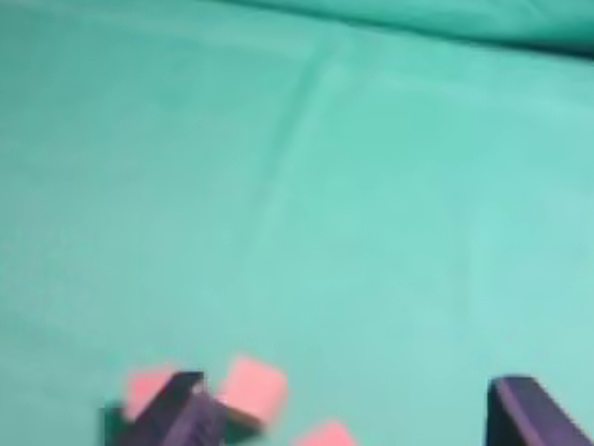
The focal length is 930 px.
1. Could you figure out which of point x=370, y=248 and point x=69, y=92 is farther away?
point x=69, y=92
2. Quick one: depth of point x=286, y=210? I need it in centimetres.
64.1 cm
3. Tell me the distance from the camera to point x=564, y=233. I need it in centimetres.
61.4 cm
4. Along the viewing direction, how far away is point x=455, y=382? I need it in centimetres.
56.6 cm
5. Give me the direct distance from point x=69, y=92 to point x=286, y=210. I need it in centimetres.
20.6 cm
6. Estimate how far from the lens point x=328, y=395 is. I need it in centimetres.
56.8 cm
7. What's the depth to point x=455, y=406? I need it in centimetres.
55.8 cm
